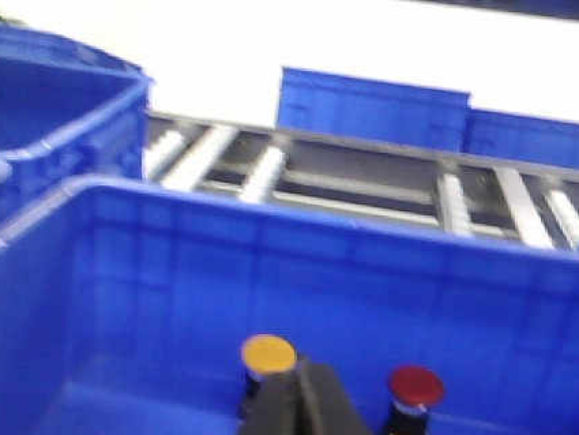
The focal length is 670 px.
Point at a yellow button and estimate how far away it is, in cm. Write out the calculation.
Location: (267, 353)
Opposite edges: (243, 355), (296, 355)
Span in the image = 296 - 243 = 53 px
Physical span: about 3.7 cm
Depth = focal length * physical span / span in the image = 670 * 3.7 / 53 = 46.8 cm
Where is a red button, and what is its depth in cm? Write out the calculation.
Location: (413, 383)
Opposite edges: (388, 386), (443, 386)
Span in the image = 443 - 388 = 55 px
Physical span: about 3.8 cm
Depth = focal length * physical span / span in the image = 670 * 3.8 / 55 = 46.3 cm
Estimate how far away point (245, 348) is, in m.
0.469
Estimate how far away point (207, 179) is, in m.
1.126
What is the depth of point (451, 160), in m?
1.153
